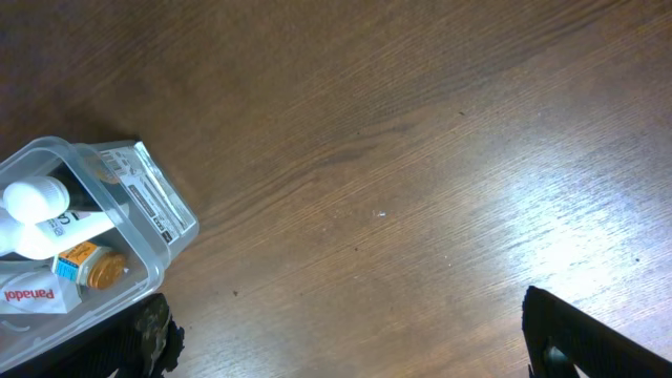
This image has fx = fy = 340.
depth at pixel x=243, y=287 - 36 cm
depth at pixel x=296, y=99 - 31 cm
distance from pixel x=296, y=99 to pixel x=243, y=287 - 20 cm
pixel x=203, y=192 depth estimate - 34 cm
sensor-to-pixel x=256, y=142 distance - 32 cm
